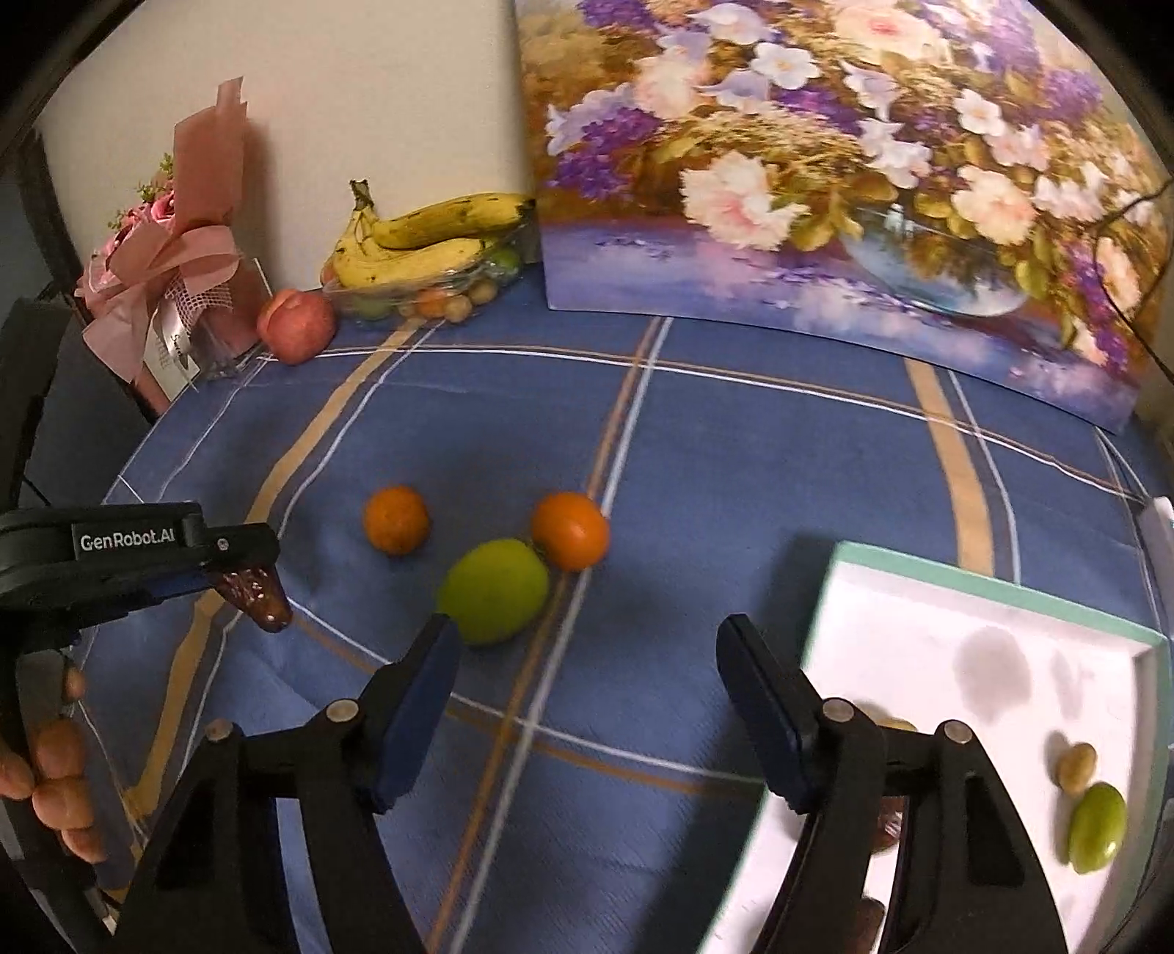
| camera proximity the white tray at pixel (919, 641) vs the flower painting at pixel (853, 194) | white tray |
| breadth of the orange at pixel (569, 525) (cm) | 4 |
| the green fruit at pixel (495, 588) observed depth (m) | 0.18 |
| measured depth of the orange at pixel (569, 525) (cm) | 19 |
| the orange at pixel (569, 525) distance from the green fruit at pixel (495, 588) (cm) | 4 |
